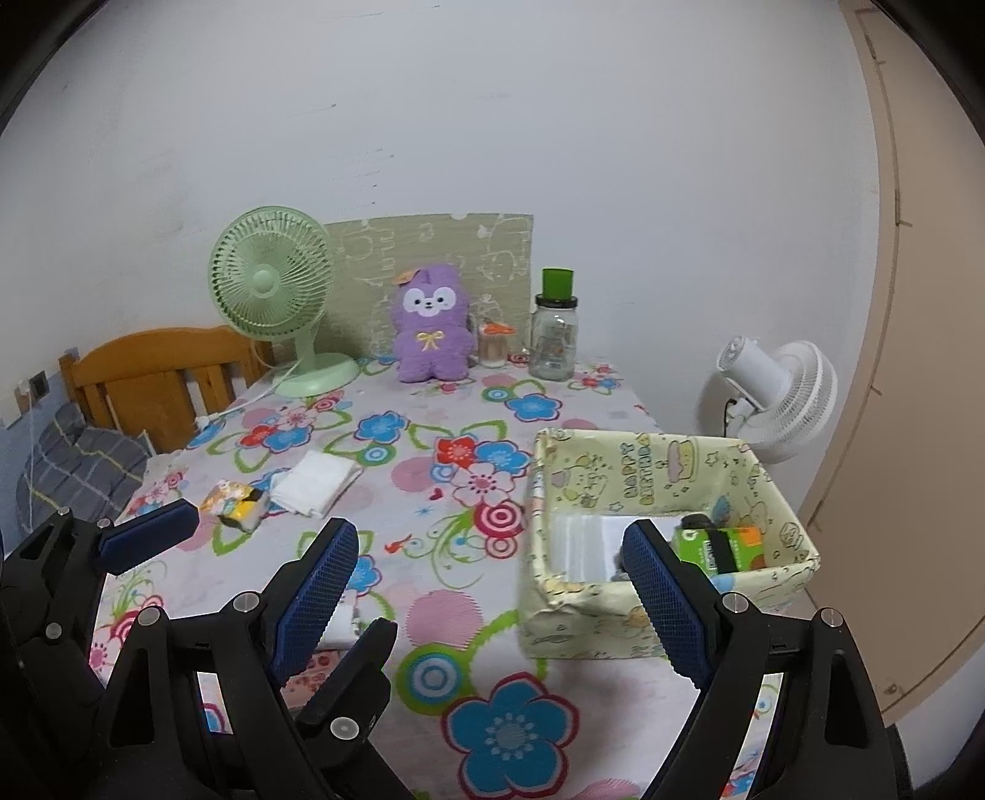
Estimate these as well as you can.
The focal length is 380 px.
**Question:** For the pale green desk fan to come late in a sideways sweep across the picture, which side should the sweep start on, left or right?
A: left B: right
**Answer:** B

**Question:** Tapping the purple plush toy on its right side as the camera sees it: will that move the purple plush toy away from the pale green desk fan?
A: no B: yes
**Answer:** A

